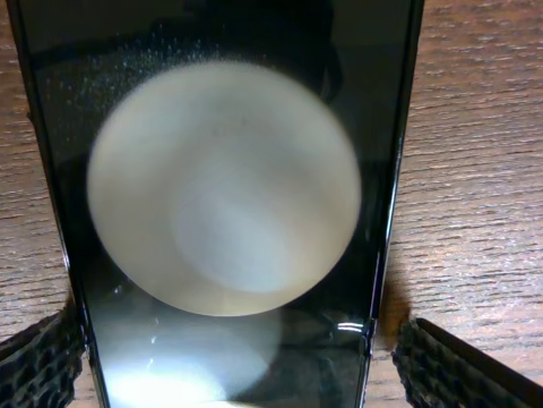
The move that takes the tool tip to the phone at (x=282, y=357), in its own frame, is one centimetre right, one centimetre down and zero centimetres back.
